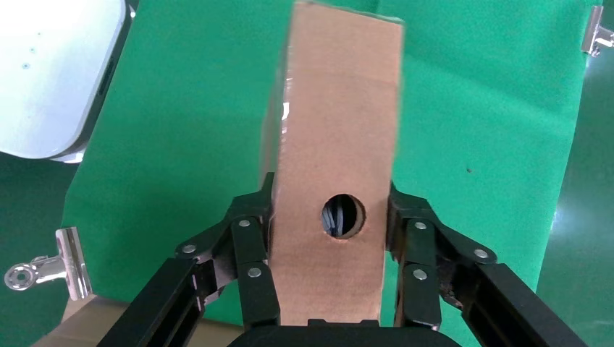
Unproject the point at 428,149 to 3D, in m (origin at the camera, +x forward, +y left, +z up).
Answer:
(0.400, -0.151, 0.035)

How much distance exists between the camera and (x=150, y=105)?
353mm

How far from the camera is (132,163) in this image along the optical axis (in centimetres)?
34.7

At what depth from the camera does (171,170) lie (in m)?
0.352

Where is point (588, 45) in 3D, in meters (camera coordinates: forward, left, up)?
(0.441, -0.393, 0.185)

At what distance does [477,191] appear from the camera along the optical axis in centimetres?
40.6

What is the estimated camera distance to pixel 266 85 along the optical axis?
1.208 feet

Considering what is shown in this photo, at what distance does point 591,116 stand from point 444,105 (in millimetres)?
240

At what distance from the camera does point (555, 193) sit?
0.423m

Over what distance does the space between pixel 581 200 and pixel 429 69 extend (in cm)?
29.5

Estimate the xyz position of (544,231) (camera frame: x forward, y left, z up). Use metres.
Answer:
(0.418, -0.314, -0.073)

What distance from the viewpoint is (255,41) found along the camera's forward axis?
0.370 metres

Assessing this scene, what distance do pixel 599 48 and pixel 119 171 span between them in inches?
26.07

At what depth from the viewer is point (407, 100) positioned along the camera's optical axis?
0.399m

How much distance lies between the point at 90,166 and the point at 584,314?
672 mm

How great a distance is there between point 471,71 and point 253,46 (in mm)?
282

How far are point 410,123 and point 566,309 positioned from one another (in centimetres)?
35.2

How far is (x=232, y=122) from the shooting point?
1.189 ft
